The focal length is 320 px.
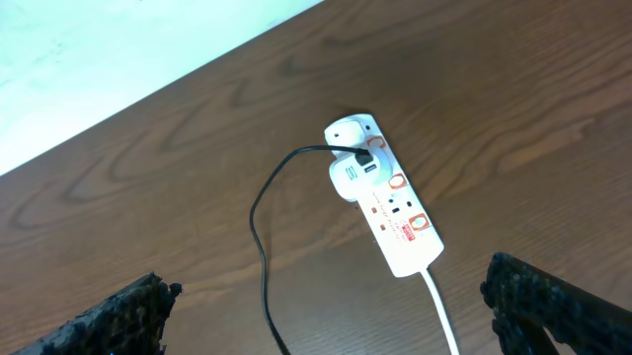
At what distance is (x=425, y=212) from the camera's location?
379 millimetres

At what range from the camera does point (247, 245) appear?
1.439ft

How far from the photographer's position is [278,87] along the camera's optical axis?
1.599ft

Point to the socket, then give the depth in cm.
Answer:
(392,206), 38.0 cm

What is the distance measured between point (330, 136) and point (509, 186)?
22.4cm

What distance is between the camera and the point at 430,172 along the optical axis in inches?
15.98

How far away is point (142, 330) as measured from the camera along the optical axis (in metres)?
0.08

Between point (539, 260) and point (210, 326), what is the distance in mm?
409

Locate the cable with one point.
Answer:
[264, 265]

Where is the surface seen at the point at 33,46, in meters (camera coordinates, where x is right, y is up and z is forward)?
(-0.351, 0.163, 0.399)

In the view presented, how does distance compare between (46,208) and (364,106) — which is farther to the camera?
(46,208)

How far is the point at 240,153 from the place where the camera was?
47.6 centimetres

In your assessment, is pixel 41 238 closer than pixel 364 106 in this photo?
No

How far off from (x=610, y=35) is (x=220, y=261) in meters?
0.58

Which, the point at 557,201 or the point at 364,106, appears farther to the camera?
the point at 364,106

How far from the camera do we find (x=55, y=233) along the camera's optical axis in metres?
0.52

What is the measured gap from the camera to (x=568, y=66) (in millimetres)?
397

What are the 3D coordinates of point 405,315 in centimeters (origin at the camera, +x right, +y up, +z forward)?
(10.8, -16.2, 37.2)

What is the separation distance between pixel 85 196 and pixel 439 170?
21.78 inches
